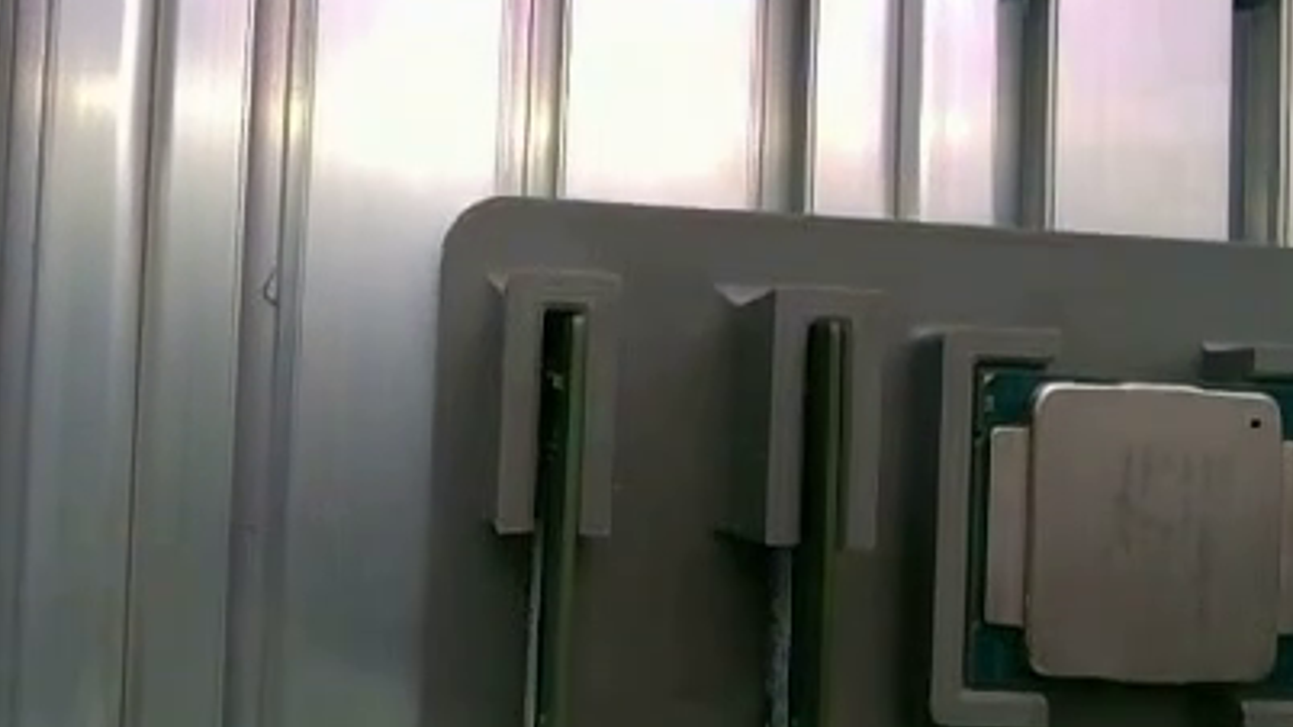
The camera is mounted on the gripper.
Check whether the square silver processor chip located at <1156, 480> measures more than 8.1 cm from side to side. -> No
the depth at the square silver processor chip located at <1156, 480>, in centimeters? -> 18.2 cm from the camera.
